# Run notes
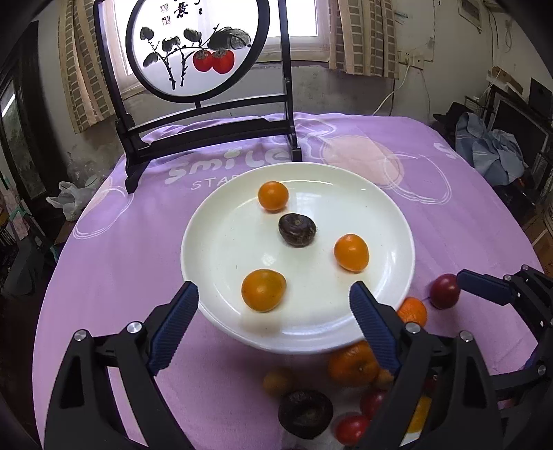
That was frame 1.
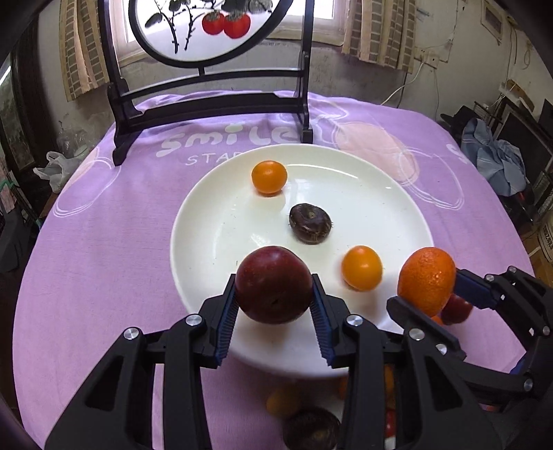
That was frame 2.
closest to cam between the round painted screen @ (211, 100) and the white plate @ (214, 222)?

That's the white plate.

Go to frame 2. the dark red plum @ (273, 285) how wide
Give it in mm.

Around 39 millimeters across.

